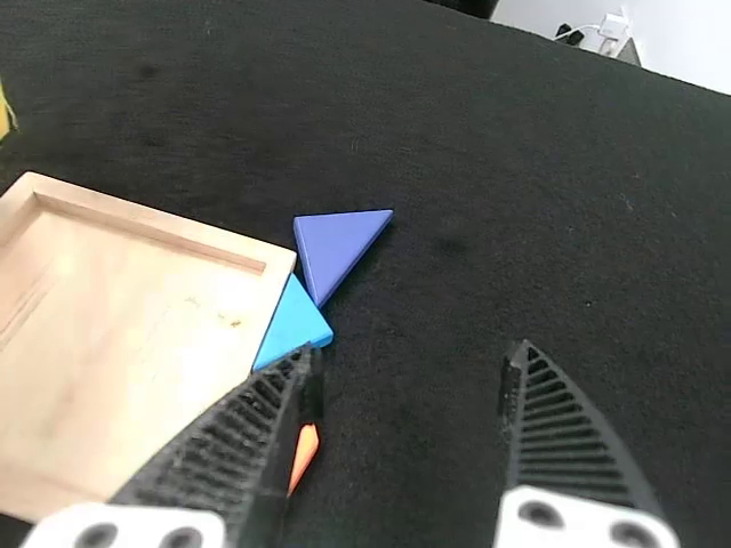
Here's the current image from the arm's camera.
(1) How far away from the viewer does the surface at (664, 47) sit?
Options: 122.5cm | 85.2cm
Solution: 85.2cm
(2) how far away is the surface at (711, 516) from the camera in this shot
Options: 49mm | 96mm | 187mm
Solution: 187mm
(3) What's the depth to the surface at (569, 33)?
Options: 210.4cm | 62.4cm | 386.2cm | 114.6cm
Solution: 114.6cm
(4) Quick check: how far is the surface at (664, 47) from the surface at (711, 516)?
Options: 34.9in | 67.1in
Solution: 34.9in
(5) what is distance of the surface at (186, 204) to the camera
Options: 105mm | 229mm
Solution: 229mm
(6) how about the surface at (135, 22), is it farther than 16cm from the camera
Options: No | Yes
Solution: Yes
